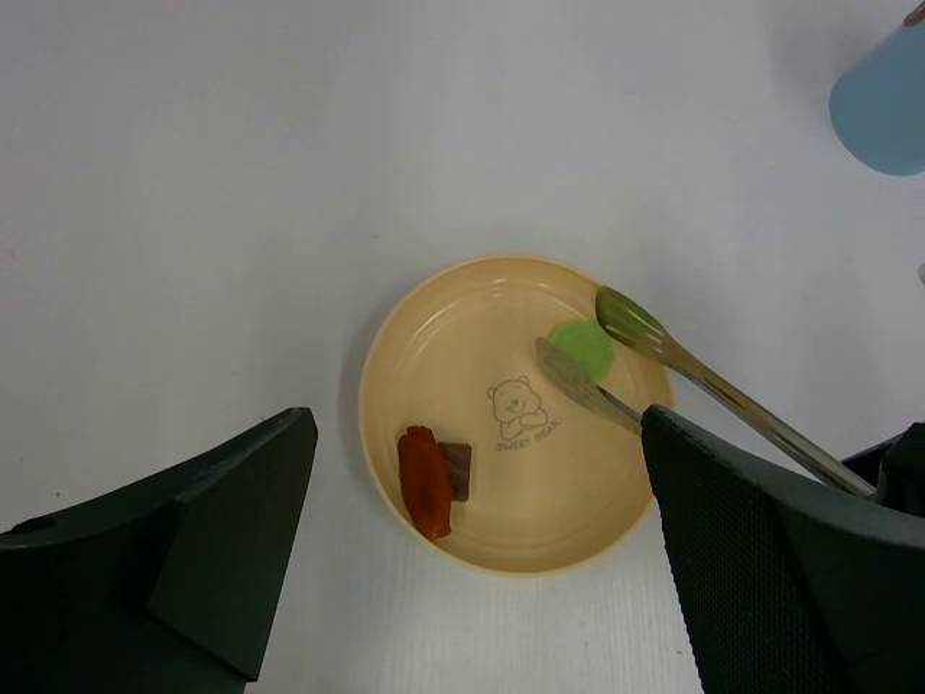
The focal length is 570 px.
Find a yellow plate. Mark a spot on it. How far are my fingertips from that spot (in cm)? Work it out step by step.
Where the fingertips would meet: at (473, 420), depth ~ 14.9 cm
Yellow plate: at (560, 490), depth ~ 36.2 cm
Ahead = object depth - fingertip depth = 36.2 - 14.9 = 21.3 cm
Right of the fingertips ~ 5.7 cm
Down from the fingertips ~ 7.2 cm
Straight-line distance = sqrt(ahead**2 + right**2 + down**2) = sqrt(21.3**2 + 5.7**2 + 7.2**2) = 23.2 cm
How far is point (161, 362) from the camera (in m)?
0.350
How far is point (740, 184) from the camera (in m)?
0.440
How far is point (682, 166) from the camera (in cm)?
43.6
